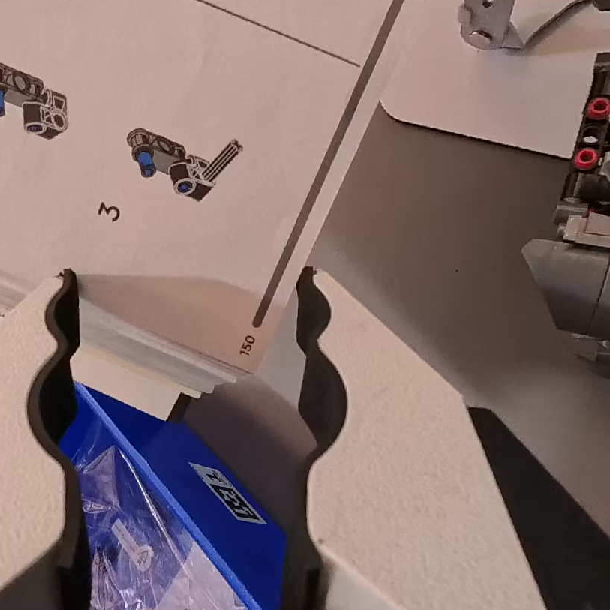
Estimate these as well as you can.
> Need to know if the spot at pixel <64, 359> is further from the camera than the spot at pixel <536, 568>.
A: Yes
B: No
A
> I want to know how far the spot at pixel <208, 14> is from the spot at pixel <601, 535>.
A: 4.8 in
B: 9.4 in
A
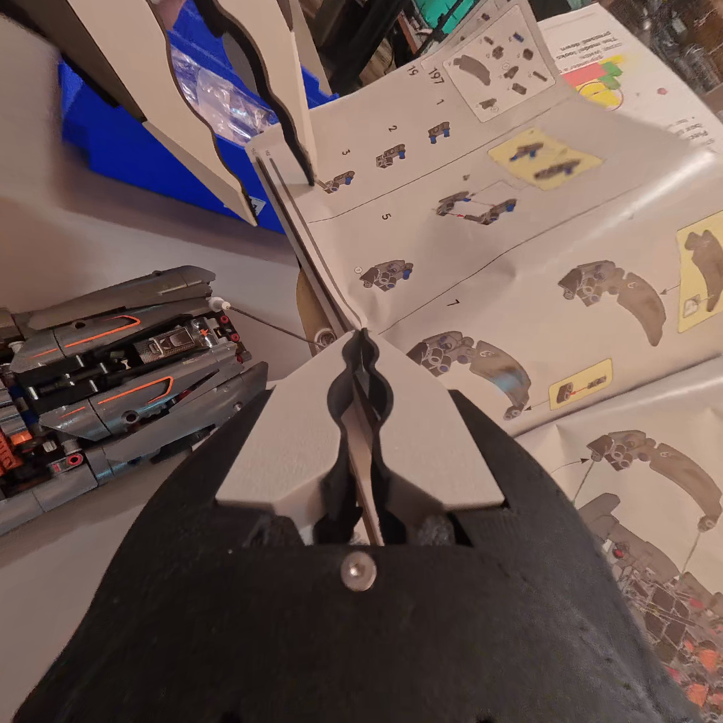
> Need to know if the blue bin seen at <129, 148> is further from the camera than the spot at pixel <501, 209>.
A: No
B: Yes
B
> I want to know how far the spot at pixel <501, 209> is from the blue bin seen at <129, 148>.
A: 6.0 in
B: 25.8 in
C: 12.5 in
C
